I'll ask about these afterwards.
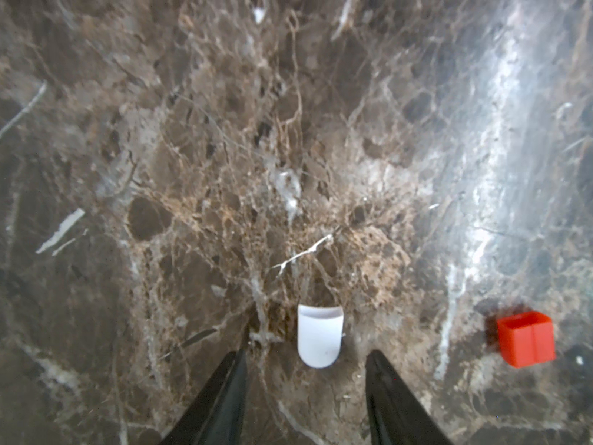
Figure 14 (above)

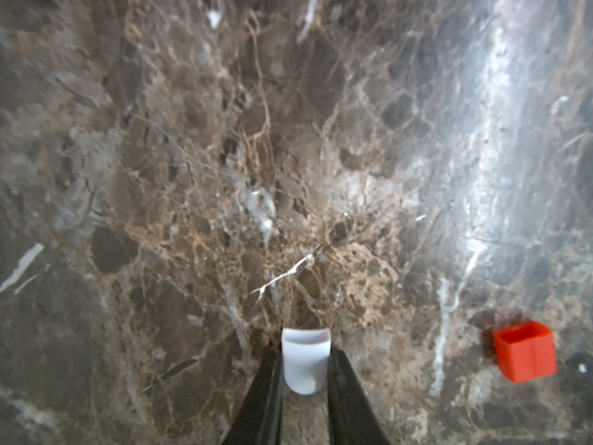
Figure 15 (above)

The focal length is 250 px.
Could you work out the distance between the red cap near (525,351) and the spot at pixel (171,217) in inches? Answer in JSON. {"result_in": 5.2}
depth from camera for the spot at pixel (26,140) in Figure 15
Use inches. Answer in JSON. {"result_in": 3.3}
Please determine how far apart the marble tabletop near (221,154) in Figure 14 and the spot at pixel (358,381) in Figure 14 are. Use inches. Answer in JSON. {"result_in": 4.1}
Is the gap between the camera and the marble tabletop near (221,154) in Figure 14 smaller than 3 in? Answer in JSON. {"result": false}
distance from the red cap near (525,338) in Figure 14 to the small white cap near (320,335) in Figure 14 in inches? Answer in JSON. {"result_in": 3.1}
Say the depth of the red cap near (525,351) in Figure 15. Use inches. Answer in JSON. {"result_in": 3.4}
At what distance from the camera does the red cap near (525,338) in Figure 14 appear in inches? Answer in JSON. {"result_in": 3.6}
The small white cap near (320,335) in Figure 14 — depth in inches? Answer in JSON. {"result_in": 3.7}
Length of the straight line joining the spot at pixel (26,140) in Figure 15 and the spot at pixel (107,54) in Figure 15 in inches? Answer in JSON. {"result_in": 1.5}
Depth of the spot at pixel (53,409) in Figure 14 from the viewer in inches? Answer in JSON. {"result_in": 4.5}
